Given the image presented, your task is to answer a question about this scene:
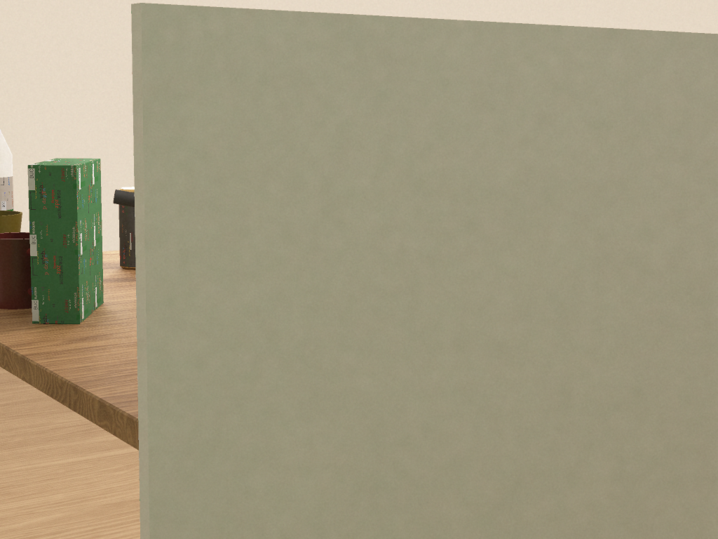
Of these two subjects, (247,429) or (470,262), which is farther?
(470,262)

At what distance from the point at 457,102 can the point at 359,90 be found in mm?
120

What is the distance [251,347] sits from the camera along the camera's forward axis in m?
1.097

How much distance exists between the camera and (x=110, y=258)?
83.09 inches

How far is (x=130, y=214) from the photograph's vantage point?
1.964 meters

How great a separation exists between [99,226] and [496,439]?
2.172 ft

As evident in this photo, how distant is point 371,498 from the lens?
3.937 ft

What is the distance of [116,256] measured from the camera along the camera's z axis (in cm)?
213.7

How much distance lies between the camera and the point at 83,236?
1537mm

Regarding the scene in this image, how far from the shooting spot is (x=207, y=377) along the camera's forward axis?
1074 millimetres

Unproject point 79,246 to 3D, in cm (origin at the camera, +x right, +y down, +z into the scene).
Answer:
(-35.5, -2.9, 151.7)

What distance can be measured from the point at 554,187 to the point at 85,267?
63.4 centimetres

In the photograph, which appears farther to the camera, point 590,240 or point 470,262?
point 590,240

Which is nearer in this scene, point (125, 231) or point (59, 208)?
point (59, 208)

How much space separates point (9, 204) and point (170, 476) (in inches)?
41.75

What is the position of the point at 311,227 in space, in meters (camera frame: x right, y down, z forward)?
(-0.044, -0.040, 1.117)

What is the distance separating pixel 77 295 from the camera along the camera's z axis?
151.8cm
